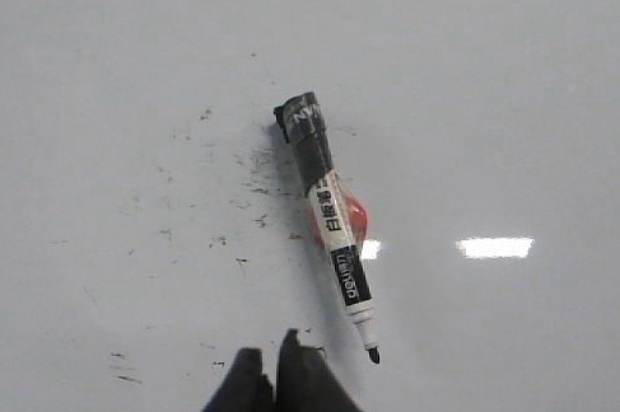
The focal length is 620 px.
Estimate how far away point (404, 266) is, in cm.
33.0
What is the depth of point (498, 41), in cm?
33.8
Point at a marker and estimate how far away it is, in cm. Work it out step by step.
Location: (301, 122)
Edge pixels: (293, 98), (379, 355)
Apparent size = sqrt((379 - 293)**2 + (355 - 98)**2) = 271 px
Actual size ~ 13.6 cm
Depth = focal length * actual size / apparent size = 620 * 13.6 / 271 = 31.1 cm
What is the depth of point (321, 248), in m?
0.332
